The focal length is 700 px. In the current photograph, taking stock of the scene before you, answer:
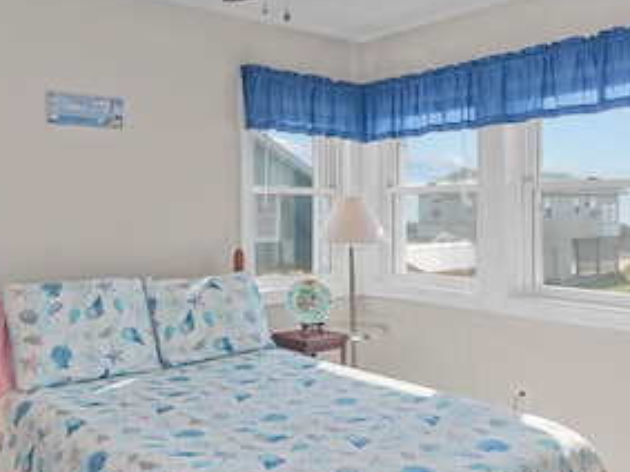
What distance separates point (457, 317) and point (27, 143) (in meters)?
2.47

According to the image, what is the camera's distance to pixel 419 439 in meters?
2.20

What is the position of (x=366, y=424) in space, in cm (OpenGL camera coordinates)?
(16, -61, -235)

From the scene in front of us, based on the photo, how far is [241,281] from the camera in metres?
3.51

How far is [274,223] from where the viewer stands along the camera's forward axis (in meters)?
4.24

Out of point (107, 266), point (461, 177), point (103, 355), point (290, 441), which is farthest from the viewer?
point (461, 177)

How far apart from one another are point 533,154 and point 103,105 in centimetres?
227

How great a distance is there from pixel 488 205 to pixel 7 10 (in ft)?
8.71

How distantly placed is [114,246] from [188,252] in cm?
43

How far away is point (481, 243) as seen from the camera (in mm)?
3955

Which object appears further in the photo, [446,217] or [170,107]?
[446,217]

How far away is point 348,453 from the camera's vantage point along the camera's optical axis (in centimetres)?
209

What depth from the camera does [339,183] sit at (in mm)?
4582

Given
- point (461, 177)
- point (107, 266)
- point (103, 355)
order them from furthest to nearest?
point (461, 177) → point (107, 266) → point (103, 355)

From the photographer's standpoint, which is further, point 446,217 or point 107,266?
point 446,217

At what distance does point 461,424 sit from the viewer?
2339mm

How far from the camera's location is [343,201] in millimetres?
3861

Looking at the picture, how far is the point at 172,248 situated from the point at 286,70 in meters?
1.30

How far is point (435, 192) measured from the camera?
4.33 m

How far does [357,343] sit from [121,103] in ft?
6.80

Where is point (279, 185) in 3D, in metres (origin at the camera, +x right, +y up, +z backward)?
(-0.23, 0.31, -4.25)

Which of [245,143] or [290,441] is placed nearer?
[290,441]

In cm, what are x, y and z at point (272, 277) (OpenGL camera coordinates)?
(-27, -24, -424)
